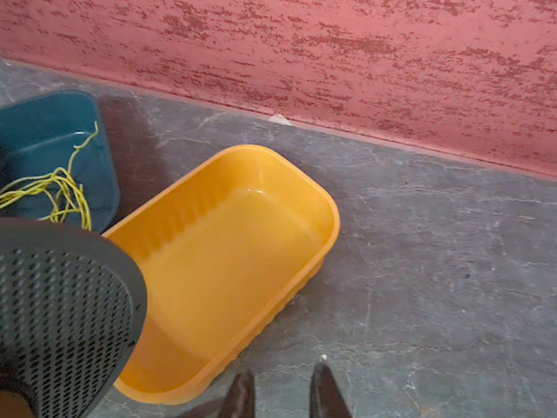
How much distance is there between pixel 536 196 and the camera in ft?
1.57

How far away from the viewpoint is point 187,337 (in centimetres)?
38.5

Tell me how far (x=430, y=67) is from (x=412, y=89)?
36 millimetres

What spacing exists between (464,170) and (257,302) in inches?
12.25

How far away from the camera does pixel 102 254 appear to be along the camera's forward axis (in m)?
0.14

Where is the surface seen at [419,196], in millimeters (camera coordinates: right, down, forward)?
(173, -17, 480)

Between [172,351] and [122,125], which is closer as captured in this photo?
[172,351]

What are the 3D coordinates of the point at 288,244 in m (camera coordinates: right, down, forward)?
(0.011, 0.035, 0.438)

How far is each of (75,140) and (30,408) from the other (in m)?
0.45

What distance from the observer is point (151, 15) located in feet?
1.69

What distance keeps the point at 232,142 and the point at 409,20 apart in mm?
265

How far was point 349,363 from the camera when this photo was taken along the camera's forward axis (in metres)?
0.37

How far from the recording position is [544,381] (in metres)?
0.36

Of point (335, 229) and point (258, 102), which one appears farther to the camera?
point (258, 102)

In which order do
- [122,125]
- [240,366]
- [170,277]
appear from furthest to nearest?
1. [122,125]
2. [170,277]
3. [240,366]

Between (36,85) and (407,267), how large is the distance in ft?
2.02

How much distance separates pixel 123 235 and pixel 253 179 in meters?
0.16

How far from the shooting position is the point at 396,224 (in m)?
0.46

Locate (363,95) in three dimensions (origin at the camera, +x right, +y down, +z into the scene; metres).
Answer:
(0.114, -0.145, 0.509)

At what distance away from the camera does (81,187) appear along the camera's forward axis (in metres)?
0.46

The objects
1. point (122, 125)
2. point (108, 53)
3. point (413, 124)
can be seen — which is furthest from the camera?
point (108, 53)

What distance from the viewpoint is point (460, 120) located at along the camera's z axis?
1.624 ft

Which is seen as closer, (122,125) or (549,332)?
(549,332)
